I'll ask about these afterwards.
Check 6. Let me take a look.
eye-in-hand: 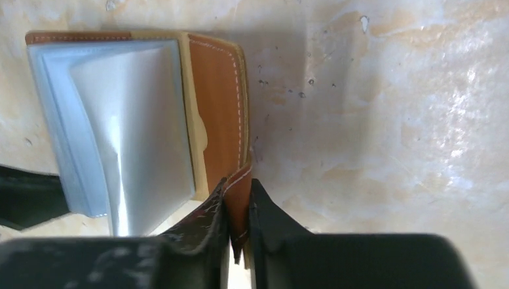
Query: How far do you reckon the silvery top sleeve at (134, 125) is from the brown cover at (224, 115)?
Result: 43 mm
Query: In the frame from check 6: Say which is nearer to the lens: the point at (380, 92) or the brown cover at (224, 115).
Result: the point at (380, 92)
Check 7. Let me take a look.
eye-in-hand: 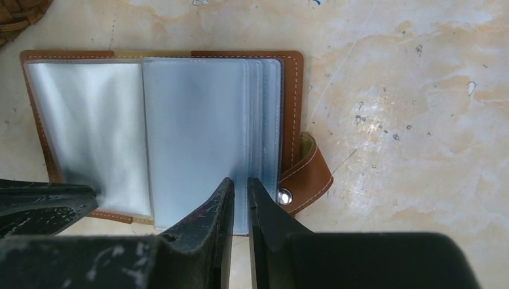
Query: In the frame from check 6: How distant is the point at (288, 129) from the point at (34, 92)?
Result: 208 mm
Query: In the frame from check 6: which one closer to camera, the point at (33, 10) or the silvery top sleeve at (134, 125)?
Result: the silvery top sleeve at (134, 125)
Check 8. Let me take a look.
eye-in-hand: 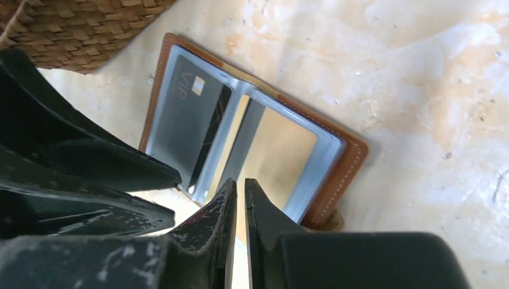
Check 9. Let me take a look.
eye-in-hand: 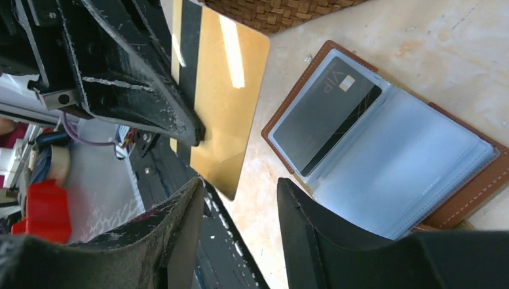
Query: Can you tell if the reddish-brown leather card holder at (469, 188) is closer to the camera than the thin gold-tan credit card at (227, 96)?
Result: no
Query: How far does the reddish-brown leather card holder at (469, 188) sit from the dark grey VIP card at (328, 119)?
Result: 98 mm
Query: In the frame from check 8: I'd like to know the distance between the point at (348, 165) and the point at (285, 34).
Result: 80 mm
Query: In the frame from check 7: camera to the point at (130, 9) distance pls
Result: 151 mm
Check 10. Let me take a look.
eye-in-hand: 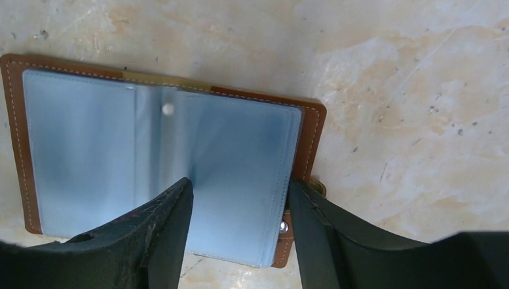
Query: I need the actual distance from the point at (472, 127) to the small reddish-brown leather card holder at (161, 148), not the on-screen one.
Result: 163 mm
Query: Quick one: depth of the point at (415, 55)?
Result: 135 mm
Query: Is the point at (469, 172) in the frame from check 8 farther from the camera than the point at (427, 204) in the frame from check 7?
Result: no
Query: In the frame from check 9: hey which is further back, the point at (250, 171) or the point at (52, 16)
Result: the point at (250, 171)
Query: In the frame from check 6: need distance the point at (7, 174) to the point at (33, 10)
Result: 113 mm
